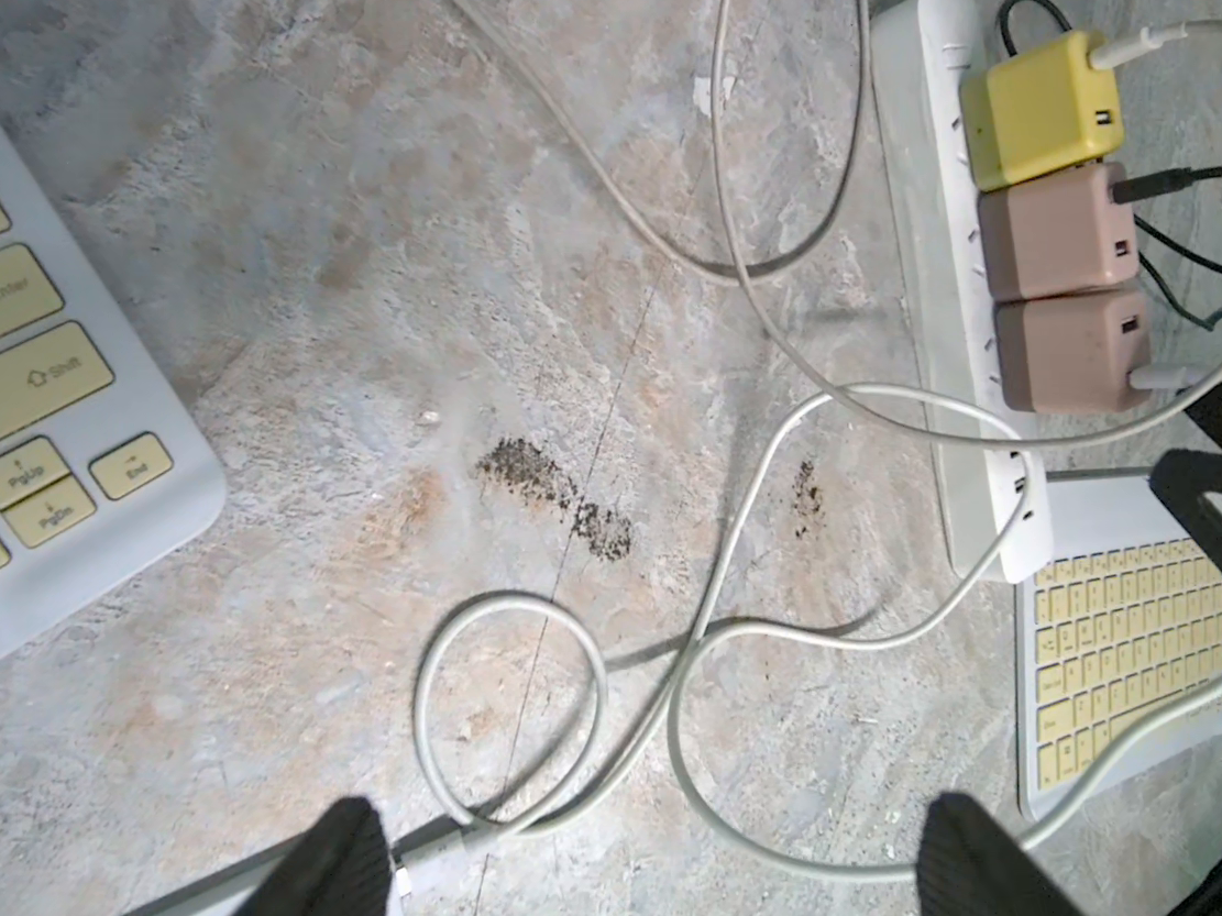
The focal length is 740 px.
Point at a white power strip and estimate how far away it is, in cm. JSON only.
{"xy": [929, 46], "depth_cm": 28.6}
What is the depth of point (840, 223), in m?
0.292
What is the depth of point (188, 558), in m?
0.178
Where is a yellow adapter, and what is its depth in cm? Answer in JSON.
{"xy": [1039, 106], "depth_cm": 27.4}
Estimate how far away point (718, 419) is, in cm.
25.8
